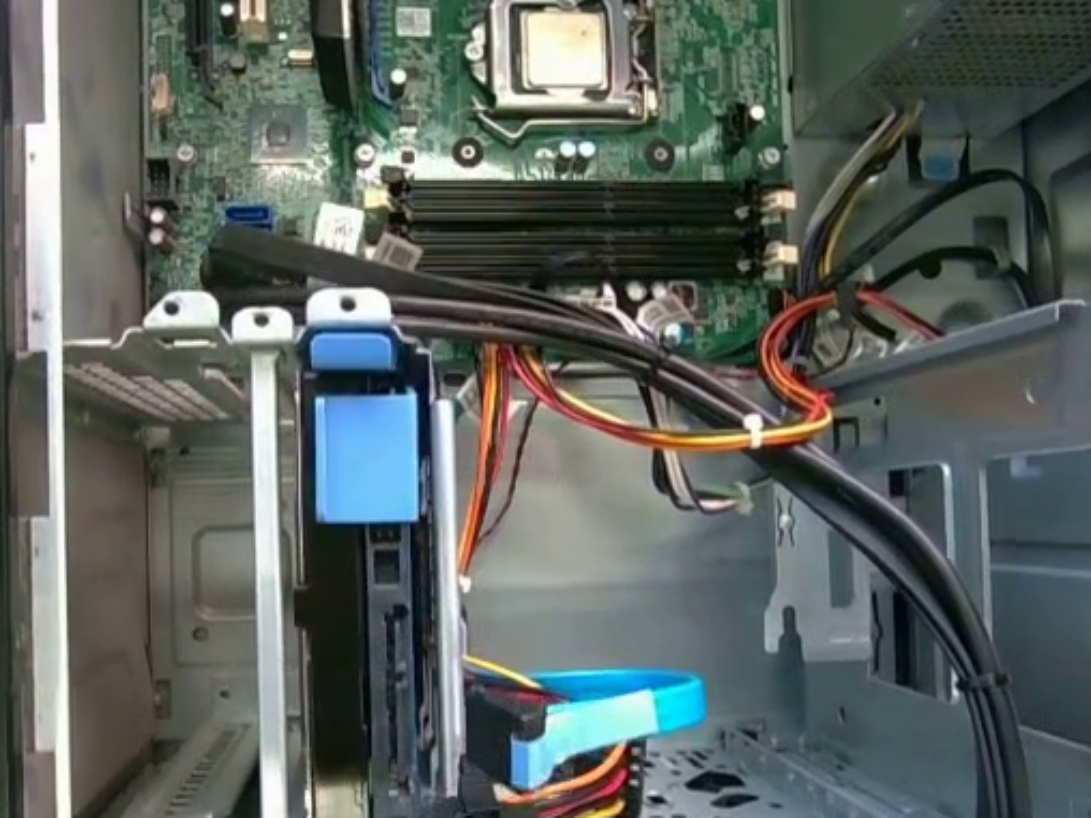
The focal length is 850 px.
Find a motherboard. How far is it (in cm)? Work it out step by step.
Position in the image: (572, 134)
Edge pixels: (147, 165), (782, 165)
Apparent size = 782 - 147 = 635 px
Physical size: about 24.0 cm
Distance = focal length * physical size / apparent size = 850 * 24.0 / 635 = 32.1 cm
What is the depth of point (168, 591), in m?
0.321
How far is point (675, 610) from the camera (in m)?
0.339
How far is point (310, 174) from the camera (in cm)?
31.8
